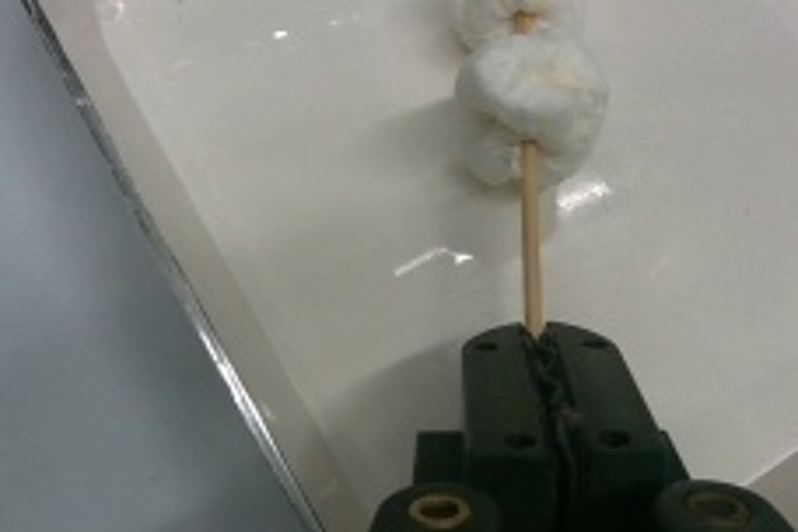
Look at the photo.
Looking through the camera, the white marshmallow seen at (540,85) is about 109 mm away.
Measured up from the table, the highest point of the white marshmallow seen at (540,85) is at 27 mm.
